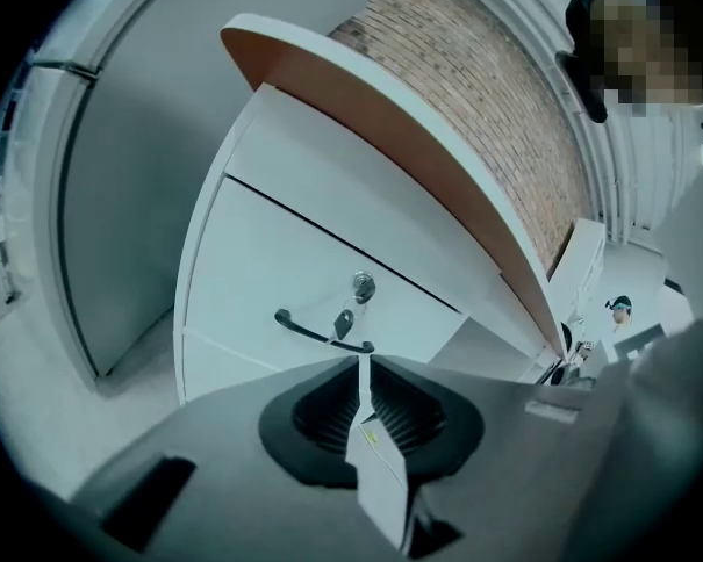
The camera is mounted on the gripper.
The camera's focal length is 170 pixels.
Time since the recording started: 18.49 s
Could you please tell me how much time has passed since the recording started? 18.49 seconds
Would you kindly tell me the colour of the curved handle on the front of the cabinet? The handle is black.
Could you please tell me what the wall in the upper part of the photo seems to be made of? It seems to be made of bricks.
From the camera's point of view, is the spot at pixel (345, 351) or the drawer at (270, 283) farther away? The spot at pixel (345, 351).
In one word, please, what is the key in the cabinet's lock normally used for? Unlocking
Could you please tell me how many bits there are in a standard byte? Eight bits
